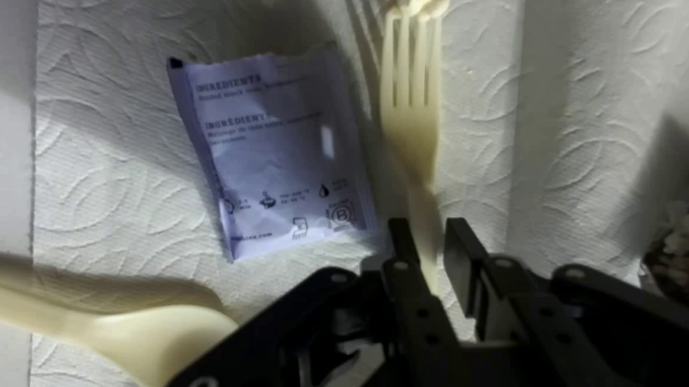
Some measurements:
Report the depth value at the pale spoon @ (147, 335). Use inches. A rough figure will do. Roughly 6in.
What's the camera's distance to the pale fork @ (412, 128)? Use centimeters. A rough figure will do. Roughly 16cm.
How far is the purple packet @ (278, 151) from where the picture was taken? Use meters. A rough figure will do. Roughly 0.15m.
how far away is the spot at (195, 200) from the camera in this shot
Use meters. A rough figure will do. Roughly 0.16m.
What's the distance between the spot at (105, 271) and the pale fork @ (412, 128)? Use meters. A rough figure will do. Roughly 0.12m.
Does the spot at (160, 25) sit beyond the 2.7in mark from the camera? Yes.
